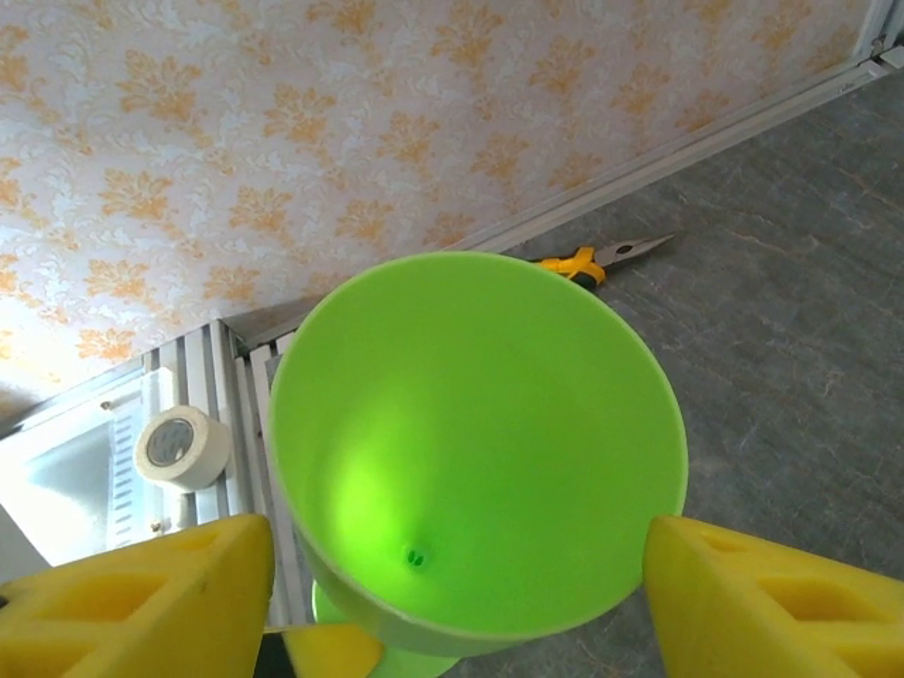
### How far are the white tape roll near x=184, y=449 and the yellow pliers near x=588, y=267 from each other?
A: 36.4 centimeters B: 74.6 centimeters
A

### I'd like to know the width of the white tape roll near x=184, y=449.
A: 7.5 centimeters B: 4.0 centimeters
A

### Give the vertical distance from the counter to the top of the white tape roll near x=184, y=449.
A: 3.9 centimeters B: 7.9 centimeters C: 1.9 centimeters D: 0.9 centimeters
A

